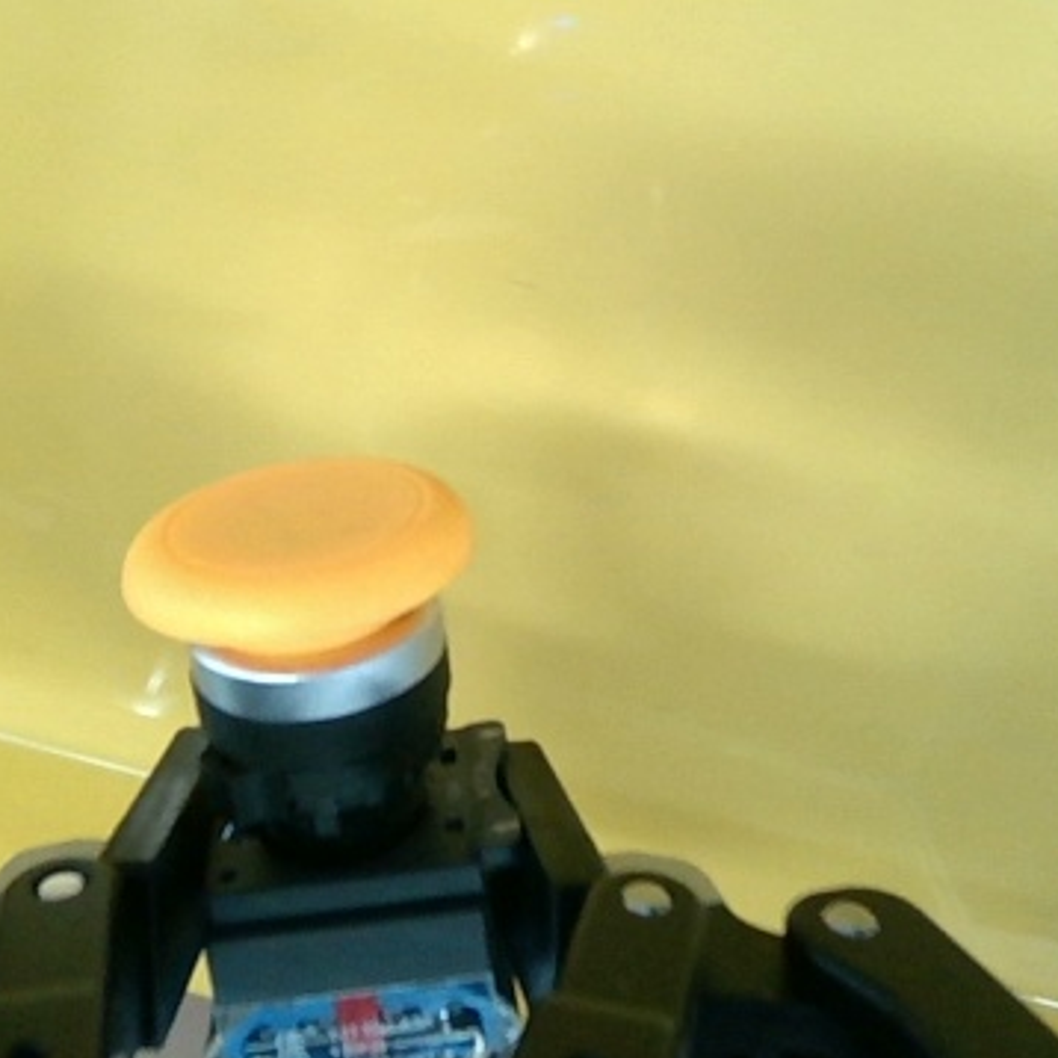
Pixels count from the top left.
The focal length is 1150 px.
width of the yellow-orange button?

about 40 mm

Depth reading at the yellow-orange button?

about 124 mm

